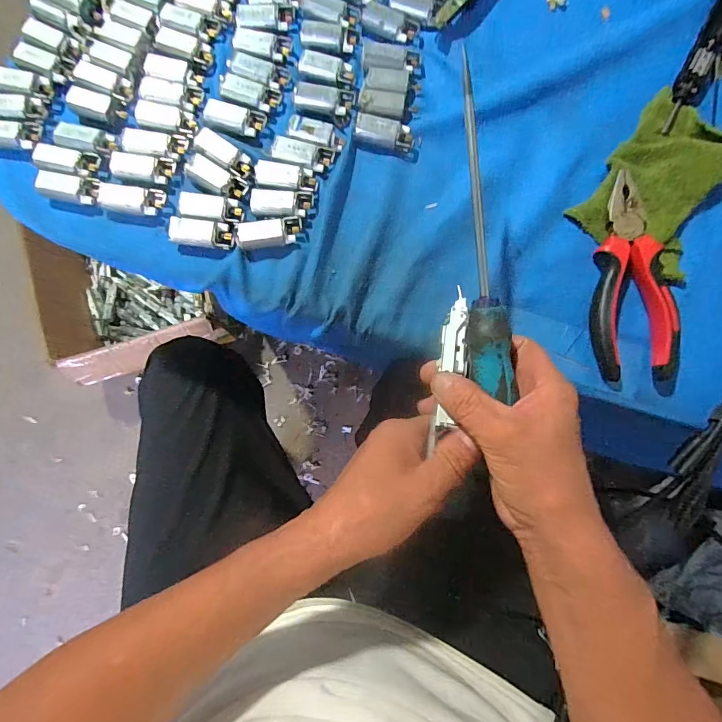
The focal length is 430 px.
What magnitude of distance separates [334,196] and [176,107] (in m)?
0.141

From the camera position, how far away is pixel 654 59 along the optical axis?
35.9 centimetres

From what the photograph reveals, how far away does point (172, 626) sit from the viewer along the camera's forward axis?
237mm

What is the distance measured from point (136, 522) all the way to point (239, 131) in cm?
37.5

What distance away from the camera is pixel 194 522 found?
412 mm

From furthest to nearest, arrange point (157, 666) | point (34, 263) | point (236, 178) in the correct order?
point (34, 263), point (236, 178), point (157, 666)

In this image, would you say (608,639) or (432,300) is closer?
(608,639)

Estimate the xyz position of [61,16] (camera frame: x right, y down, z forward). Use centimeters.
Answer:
(-23.7, -27.3, 34.1)

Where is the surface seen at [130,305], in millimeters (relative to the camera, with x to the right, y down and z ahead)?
(-496, -120, 925)

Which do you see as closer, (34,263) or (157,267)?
(157,267)

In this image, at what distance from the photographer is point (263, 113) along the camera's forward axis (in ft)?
1.114

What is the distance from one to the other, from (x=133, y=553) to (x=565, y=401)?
414 millimetres

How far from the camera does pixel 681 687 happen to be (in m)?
0.247

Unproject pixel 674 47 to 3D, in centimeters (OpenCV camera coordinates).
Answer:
(26.1, -26.1, 35.8)

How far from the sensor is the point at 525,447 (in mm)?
242

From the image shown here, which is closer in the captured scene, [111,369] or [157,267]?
[157,267]

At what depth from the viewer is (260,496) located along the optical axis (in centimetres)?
44.8

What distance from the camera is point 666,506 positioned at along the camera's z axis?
0.790 m

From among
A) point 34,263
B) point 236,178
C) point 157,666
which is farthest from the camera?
point 34,263

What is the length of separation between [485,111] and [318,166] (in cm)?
14.5

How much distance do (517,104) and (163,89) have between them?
284mm

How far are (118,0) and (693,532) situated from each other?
42.31 inches

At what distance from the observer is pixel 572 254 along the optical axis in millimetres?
335
